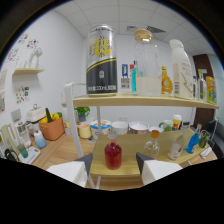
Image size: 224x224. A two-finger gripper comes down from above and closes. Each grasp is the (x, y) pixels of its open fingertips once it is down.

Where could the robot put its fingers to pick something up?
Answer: [[102, 146], [122, 145]]

